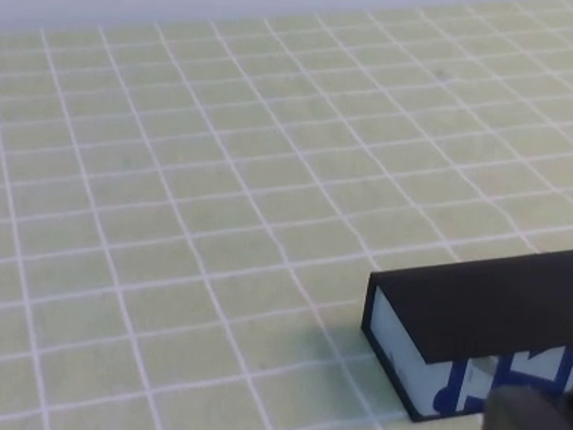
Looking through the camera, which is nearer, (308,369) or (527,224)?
(308,369)

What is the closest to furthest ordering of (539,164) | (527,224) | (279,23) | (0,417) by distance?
(0,417)
(527,224)
(539,164)
(279,23)

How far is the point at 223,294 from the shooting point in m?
0.490

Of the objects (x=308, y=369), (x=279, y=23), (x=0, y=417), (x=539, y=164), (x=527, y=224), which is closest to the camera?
(x=0, y=417)

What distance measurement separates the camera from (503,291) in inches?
17.37

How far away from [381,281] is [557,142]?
277mm

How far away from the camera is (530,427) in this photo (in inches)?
3.86

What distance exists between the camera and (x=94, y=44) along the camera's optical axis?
2.497ft

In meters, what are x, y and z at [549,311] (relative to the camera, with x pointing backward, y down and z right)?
(-0.430, 0.045, 0.121)

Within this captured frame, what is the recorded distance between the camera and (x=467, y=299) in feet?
1.431

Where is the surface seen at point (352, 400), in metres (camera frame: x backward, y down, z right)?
(-0.428, 0.088, 0.032)

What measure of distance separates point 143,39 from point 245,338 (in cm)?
39.4

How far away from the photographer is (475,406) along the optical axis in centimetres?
42.3

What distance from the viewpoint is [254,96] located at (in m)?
0.701

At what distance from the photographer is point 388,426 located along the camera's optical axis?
0.415 metres

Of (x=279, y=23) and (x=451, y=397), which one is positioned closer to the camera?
(x=451, y=397)

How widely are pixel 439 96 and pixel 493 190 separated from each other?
5.46 inches

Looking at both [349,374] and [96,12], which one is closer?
[349,374]

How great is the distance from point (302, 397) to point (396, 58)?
1.373ft

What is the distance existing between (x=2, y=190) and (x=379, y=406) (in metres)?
0.283

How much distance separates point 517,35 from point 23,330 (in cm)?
55.4

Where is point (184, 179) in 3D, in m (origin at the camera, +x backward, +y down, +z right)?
(-0.591, -0.023, -0.067)

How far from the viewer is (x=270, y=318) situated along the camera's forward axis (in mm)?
476
